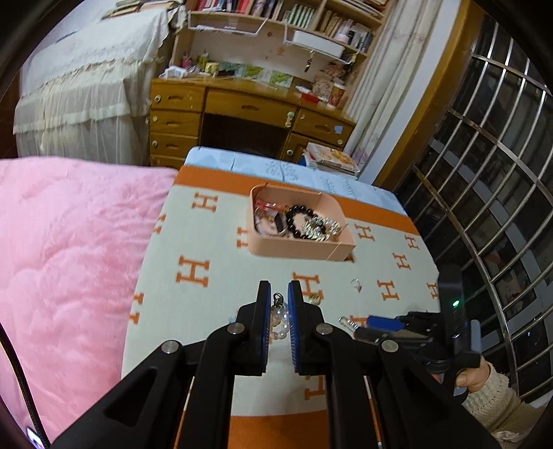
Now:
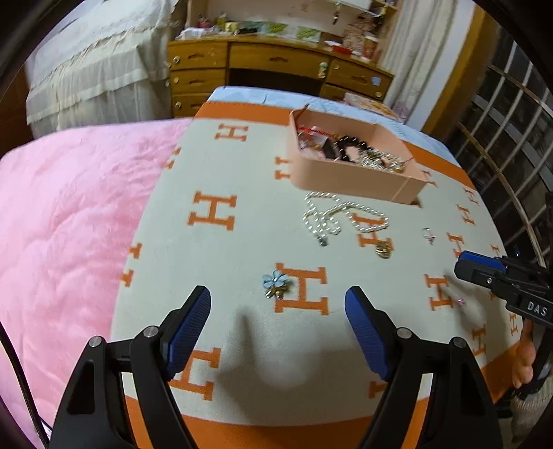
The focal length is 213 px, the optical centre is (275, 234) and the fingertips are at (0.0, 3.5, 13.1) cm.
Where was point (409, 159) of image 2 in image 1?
[345, 225]
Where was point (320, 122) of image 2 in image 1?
[274, 197]
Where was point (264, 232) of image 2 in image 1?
[228, 288]
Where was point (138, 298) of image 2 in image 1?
[142, 333]
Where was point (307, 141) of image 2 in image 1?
[262, 214]
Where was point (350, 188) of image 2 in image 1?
[292, 254]
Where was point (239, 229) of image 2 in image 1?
[211, 286]
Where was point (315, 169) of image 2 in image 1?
[264, 243]
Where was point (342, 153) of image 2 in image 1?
[289, 223]
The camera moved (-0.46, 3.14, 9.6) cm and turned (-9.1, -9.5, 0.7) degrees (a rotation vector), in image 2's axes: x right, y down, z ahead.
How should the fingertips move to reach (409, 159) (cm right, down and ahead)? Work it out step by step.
Match in image 1: (345, 225)
Lens distortion: too large to triangulate
Depth ≈ 24.7 cm
Right of the camera ≈ 19.3 cm
Down from the camera ≈ -10.8 cm
Offset = (right, down, depth) − fingertips = (19.3, -10.8, 24.7) − (0.0, 3.5, 13.1) = (19.3, -14.3, 11.6) cm
Between the fingers? no
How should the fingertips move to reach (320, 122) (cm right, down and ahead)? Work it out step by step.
Match in image 1: (274, 197)
Lens distortion: too large to triangulate
Depth ≈ 28.4 cm
Right of the camera ≈ 6.8 cm
Down from the camera ≈ -16.8 cm
Offset = (right, down, depth) − fingertips = (6.8, -16.8, 28.4) − (0.0, 3.5, 13.1) = (6.8, -20.3, 15.3) cm
Between the fingers? no
